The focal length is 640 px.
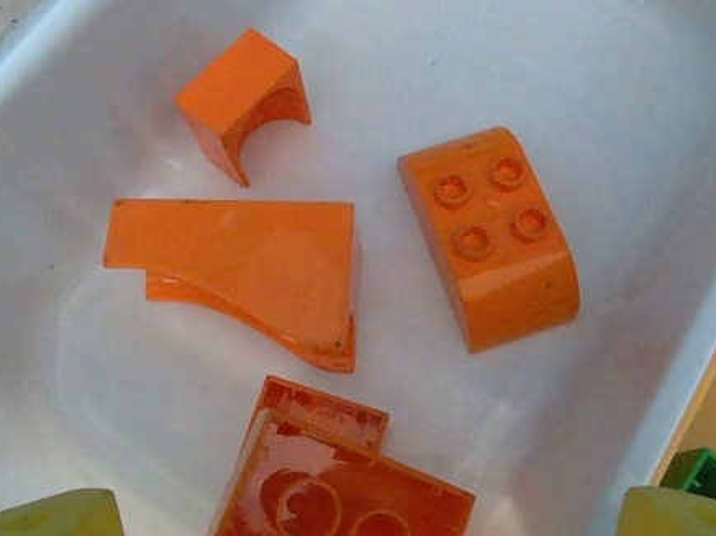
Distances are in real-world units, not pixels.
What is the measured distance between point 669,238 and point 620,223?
2.0 cm

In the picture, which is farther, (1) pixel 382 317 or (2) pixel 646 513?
(1) pixel 382 317

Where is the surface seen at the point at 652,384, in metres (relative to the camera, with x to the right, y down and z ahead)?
(0.053, 0.021, 0.115)

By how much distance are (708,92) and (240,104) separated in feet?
0.454

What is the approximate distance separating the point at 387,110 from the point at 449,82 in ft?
0.073

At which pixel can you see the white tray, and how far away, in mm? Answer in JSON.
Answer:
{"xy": [12, 112], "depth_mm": 154}

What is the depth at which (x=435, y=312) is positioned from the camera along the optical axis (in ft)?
0.620

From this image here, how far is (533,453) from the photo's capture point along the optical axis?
0.172 m

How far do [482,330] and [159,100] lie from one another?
11.6cm

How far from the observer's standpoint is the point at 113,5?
0.166 metres

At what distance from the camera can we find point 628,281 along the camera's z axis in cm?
18.1

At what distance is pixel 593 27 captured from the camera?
0.206 metres

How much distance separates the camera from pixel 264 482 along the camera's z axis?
0.424 ft

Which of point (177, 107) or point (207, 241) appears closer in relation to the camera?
point (207, 241)

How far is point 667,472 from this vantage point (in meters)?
0.142

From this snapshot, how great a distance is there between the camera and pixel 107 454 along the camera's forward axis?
0.180 metres

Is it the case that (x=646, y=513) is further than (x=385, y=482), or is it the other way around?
(x=385, y=482)

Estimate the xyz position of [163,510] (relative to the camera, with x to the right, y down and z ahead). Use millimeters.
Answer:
(-54, 67, 175)
